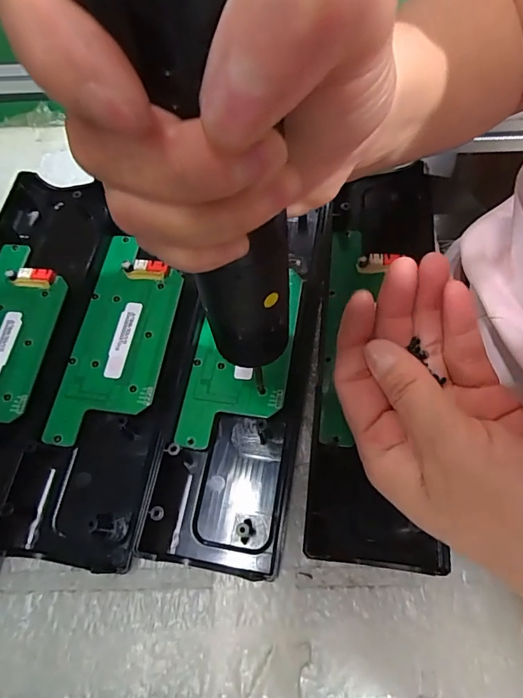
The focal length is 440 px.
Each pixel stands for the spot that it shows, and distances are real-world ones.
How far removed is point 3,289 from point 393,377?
0.244 m

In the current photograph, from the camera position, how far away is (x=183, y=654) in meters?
0.202

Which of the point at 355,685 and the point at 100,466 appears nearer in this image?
the point at 355,685

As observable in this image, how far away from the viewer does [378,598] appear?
0.207m

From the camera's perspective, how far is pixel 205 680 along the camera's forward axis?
0.197 meters

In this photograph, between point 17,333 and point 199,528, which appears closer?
point 199,528

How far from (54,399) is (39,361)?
2.6 cm

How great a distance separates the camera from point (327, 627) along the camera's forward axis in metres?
0.204

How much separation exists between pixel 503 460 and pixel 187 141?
134 mm

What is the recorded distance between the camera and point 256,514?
0.223 metres

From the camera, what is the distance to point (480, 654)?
194 millimetres

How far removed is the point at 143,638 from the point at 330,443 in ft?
0.419

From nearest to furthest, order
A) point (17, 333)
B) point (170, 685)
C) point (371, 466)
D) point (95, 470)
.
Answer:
point (371, 466)
point (170, 685)
point (95, 470)
point (17, 333)

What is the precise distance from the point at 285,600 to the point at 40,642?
117 millimetres

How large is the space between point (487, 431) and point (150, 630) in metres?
0.175

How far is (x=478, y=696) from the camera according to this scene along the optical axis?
0.189 meters

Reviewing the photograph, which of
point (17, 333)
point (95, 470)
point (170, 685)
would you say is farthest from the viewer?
point (17, 333)

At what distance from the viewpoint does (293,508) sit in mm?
227

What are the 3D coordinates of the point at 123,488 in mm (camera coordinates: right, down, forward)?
(-74, 75, 235)

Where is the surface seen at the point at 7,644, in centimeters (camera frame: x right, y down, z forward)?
(-12.0, 14.0, 20.7)

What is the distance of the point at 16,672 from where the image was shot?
202mm

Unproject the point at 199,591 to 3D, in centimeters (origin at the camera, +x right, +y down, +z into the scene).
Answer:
(-3.0, 11.8, 21.3)

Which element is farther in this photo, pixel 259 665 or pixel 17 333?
pixel 17 333
